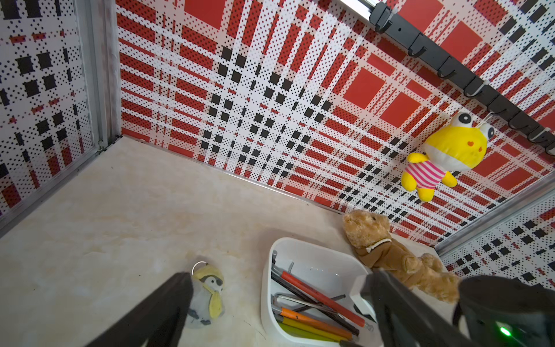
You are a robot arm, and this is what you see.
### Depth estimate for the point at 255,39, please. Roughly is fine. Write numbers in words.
Sixteen inches

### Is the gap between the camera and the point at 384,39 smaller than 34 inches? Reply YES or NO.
YES

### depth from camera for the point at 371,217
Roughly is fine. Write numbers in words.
Twenty-two inches

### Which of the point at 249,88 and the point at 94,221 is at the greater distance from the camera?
The point at 249,88

